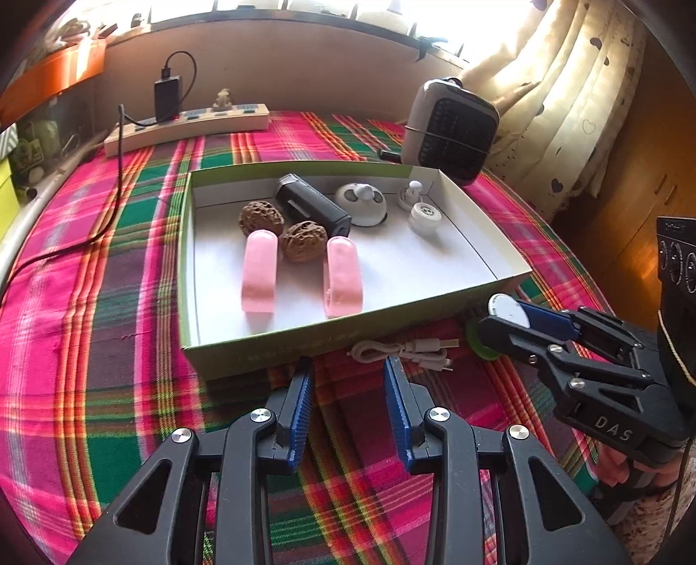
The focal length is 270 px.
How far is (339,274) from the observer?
0.466ft

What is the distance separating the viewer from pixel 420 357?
0.475 ft

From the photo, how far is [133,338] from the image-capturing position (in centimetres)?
11.4

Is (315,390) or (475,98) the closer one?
(315,390)

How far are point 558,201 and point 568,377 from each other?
933mm

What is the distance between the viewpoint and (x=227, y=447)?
61mm

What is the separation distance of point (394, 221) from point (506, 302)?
0.397 feet

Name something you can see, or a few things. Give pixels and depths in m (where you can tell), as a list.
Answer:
- coiled white cable (404, 350)
- green-sided box (260, 347): 0.104 m

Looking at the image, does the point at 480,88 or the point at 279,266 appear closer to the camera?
the point at 279,266

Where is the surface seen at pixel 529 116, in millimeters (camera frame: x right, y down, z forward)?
(451, -446, 438)

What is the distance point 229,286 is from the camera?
0.148 meters

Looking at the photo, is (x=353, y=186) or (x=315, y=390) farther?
(x=353, y=186)

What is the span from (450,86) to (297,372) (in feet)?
1.058

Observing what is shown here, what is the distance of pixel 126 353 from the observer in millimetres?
107

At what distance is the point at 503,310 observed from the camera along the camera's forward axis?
0.141 m

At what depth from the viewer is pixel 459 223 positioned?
24.4 cm

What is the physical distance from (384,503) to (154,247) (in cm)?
21.2

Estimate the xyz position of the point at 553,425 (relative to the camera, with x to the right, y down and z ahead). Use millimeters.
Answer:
(153, 97, 138)
